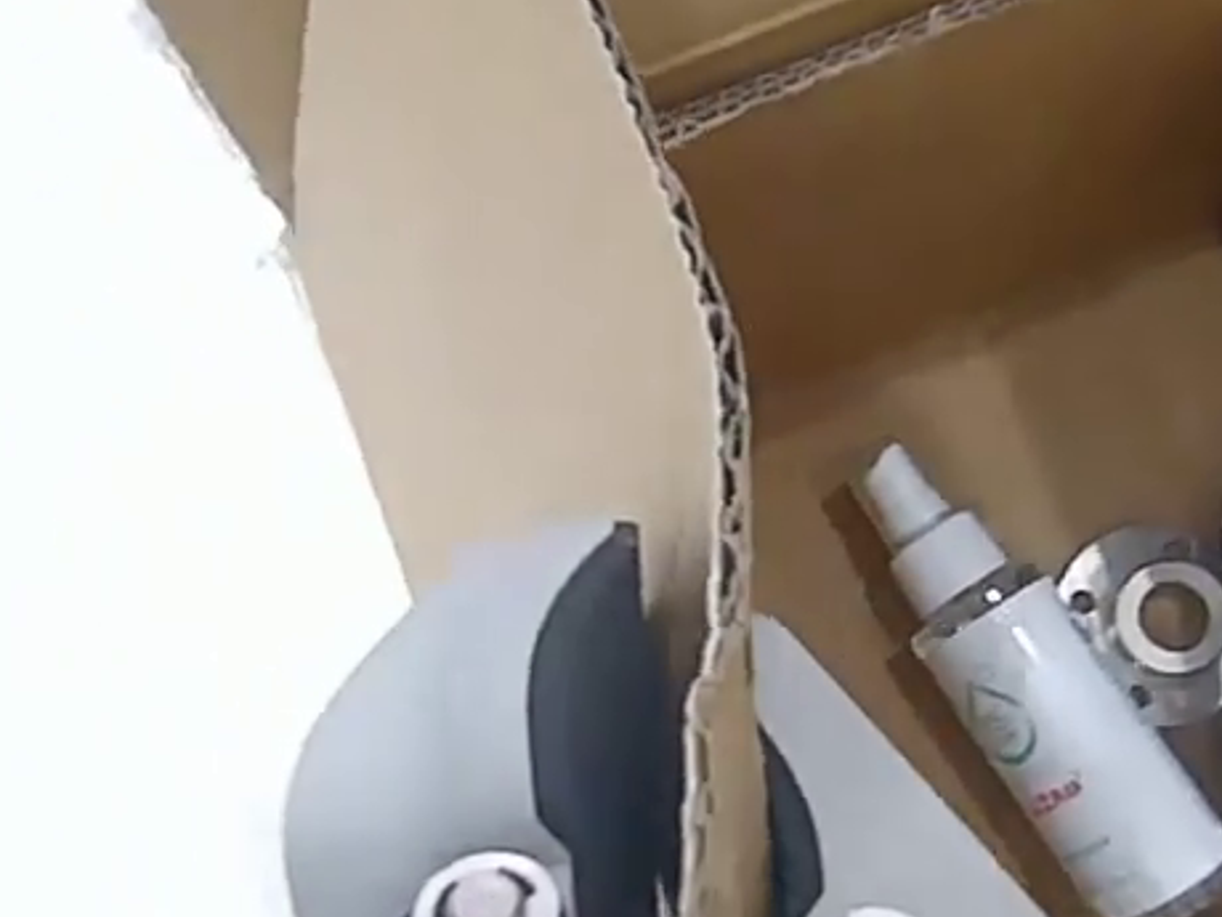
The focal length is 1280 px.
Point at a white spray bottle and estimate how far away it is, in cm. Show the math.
Location: (1042, 724)
Edge pixels: (870, 465), (1191, 912)
Size in the image = √((1191 − 870)² + (912 − 465)²) = 550 px
Real size ≈ 13.7 cm
Distance from the camera = focal length × real size / size in the image = 1280 × 13.7 / 550 = 31.9 cm
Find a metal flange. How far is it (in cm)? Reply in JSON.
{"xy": [1164, 612], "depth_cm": 34.3}
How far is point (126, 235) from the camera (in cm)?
39.9
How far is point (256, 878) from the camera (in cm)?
37.2
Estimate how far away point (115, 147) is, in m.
0.40
